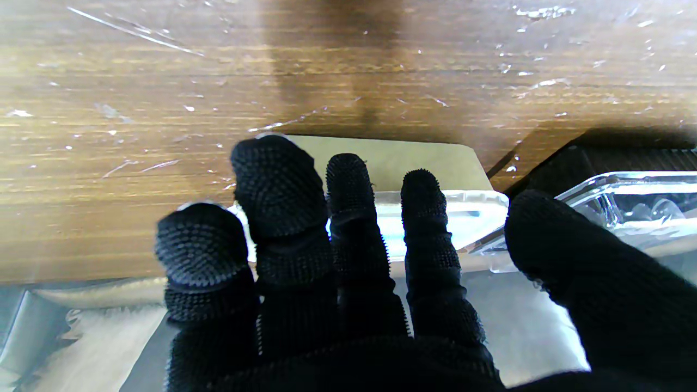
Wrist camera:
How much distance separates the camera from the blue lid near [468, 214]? About 5.9 in.
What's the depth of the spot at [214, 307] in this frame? About 2.6 in.
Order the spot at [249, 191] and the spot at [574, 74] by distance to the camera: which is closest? The spot at [249, 191].
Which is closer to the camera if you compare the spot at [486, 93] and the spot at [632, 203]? The spot at [486, 93].
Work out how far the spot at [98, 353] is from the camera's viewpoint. About 15.0 in.
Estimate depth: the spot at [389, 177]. About 5.4 in.
